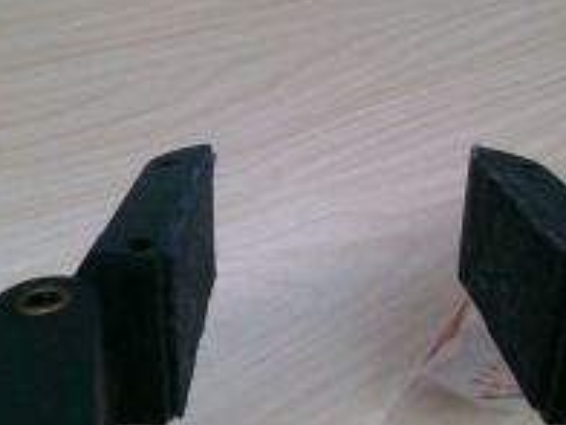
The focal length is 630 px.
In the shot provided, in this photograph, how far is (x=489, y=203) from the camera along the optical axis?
0.337 feet

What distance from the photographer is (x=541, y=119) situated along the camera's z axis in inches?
13.92

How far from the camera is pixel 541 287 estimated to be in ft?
0.275

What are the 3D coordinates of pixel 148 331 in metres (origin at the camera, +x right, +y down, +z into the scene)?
(-0.017, 0.015, 0.083)

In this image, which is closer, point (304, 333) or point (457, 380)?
point (457, 380)

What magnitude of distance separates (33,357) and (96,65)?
278 millimetres

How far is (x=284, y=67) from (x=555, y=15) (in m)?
0.211

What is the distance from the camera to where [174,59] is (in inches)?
13.07

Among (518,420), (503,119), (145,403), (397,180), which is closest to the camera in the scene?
(145,403)

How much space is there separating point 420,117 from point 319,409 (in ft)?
0.567

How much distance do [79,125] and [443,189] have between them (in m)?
0.177

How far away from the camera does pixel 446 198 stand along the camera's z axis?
306mm

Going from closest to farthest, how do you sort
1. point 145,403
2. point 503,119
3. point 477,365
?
point 145,403, point 477,365, point 503,119

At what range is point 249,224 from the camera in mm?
278

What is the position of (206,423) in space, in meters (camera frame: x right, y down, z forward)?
(-0.027, 0.075, 0.225)

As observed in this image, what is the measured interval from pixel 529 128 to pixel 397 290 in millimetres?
143

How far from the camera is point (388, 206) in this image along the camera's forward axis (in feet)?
0.975

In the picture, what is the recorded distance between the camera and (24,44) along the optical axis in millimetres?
319

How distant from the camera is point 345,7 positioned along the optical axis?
38.4 centimetres

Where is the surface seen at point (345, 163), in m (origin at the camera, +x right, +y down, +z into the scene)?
(0.031, -0.024, 0.308)

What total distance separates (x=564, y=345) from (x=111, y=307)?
0.059 metres

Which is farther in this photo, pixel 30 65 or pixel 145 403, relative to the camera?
pixel 30 65

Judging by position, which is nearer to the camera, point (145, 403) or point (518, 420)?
point (145, 403)
